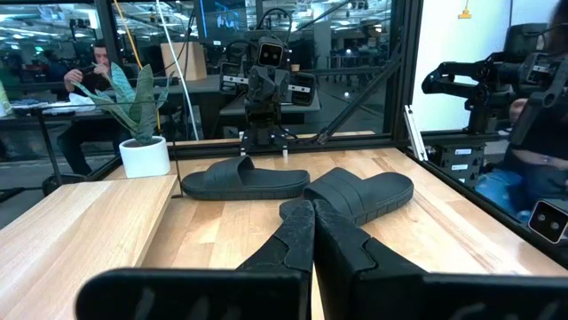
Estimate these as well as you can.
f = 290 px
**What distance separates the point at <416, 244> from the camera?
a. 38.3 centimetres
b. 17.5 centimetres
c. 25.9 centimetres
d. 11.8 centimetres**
a

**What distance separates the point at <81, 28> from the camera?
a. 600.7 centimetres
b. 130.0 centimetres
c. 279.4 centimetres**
c

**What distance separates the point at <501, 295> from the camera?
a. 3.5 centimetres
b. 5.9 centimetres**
a

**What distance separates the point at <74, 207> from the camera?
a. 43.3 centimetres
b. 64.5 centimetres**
a

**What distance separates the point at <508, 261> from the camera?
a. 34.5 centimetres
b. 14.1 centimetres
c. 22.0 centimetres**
a

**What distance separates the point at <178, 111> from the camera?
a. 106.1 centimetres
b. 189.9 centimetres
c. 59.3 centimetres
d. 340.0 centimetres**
a

